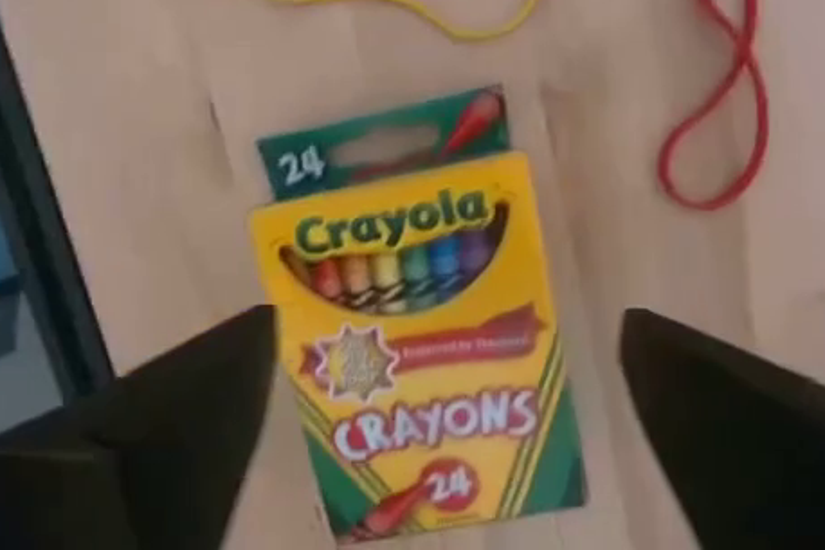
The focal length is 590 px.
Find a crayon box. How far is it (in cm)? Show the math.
Pixel: (402, 255)
Edge pixels: (288, 375), (557, 322)
Size in the image = √((557 - 288)² + (375 - 322)²) = 274 px
Actual size ≈ 7.1 cm
Distance = focal length × actual size / size in the image = 590 × 7.1 / 274 = 15.3 cm
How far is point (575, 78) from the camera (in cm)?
16.3
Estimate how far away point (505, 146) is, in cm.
16.5
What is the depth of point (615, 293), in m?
0.17
